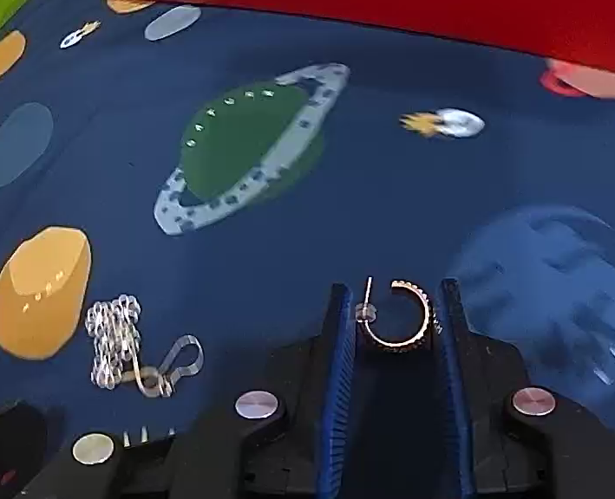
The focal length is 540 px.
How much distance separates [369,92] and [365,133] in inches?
0.62

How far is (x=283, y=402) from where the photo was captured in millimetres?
84

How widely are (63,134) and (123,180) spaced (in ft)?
0.147

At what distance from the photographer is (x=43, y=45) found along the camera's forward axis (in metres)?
0.231

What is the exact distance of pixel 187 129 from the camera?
0.578ft

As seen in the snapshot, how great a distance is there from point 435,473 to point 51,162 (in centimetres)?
17.0

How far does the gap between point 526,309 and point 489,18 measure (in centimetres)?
8.8

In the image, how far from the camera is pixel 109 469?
0.071 m

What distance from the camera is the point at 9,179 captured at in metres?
0.194

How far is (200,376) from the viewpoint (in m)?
0.140

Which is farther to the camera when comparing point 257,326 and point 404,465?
point 257,326

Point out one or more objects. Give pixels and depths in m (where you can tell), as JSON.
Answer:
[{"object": "planet-print blanket", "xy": [566, 152], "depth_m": 0.136}, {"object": "gold hoop earring", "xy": [399, 322]}]

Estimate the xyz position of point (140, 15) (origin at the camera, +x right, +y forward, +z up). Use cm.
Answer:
(-7.8, 21.6, 10.1)

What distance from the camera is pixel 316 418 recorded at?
84mm

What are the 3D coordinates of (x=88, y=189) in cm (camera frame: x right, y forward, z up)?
(-7.8, 17.8, 1.9)

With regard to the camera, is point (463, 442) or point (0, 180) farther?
point (0, 180)

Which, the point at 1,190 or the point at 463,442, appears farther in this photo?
the point at 1,190

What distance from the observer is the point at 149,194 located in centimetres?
17.0
